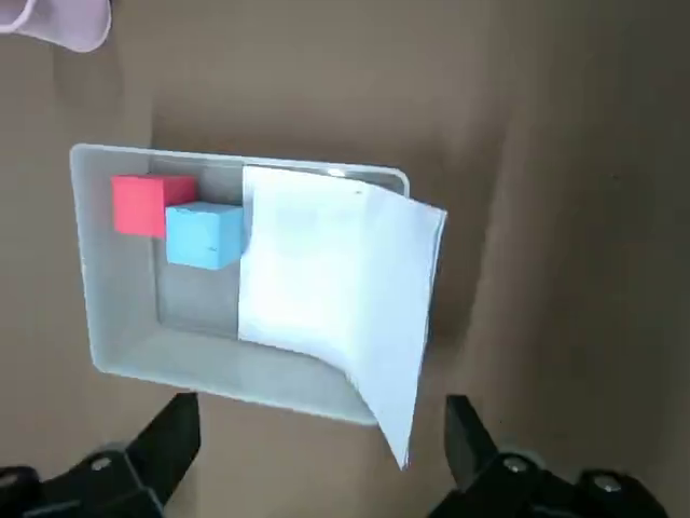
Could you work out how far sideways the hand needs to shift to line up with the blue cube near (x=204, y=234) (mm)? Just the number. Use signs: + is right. -143
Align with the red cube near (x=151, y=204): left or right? left
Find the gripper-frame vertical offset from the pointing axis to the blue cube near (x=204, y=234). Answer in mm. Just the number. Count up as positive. 47
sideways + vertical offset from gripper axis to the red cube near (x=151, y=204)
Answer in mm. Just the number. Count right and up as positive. (-199, 78)
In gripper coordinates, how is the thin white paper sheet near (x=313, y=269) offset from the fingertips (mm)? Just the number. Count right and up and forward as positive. (-36, 5, 323)
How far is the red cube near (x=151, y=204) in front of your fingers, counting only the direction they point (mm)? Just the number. 285
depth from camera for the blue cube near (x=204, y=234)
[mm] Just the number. 428
